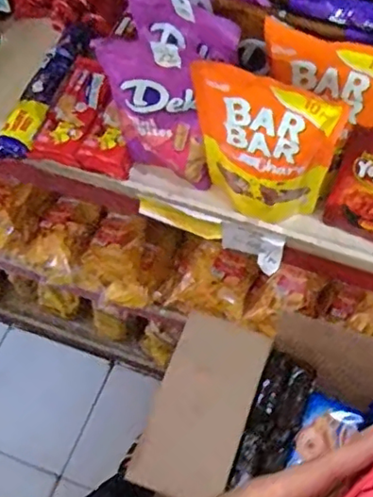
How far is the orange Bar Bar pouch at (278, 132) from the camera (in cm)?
63.6
